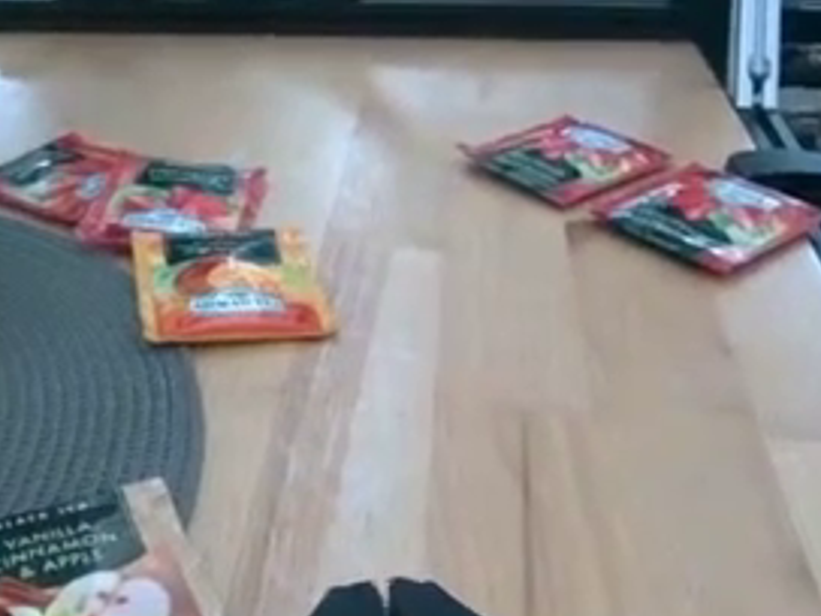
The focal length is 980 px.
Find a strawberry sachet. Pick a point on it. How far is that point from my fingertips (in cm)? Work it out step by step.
Where the fingertips would meet: at (374, 606), depth: about 11.0 cm
Strawberry sachet: at (170, 197), depth: about 40.2 cm
Forward = object depth - fingertip depth = 40.2 - 11.0 = 29.2 cm
Right of the fingertips: about -5.7 cm
Down from the fingertips: about -11.7 cm
Distance = sqrt(forward^2 + right^2 + down^2) = sqrt(29.2^2 + (-5.7)^2 + (-11.7)^2) = 32.0 cm
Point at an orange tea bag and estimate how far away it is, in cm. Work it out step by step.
Position in the image: (224, 285)
Opposite edges: (137, 289), (318, 284)
Size in pixels = sqrt((318 - 137)^2 + (289 - 284)^2) = 181 px
True size: about 6.4 cm
Distance from the camera = focal length * true size / size in pixels = 980 * 6.4 / 181 = 34.7 cm
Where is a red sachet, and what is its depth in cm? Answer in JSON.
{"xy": [565, 158], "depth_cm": 42.7}
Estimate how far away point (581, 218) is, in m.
0.389
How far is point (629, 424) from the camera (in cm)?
28.3
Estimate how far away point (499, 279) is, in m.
0.353
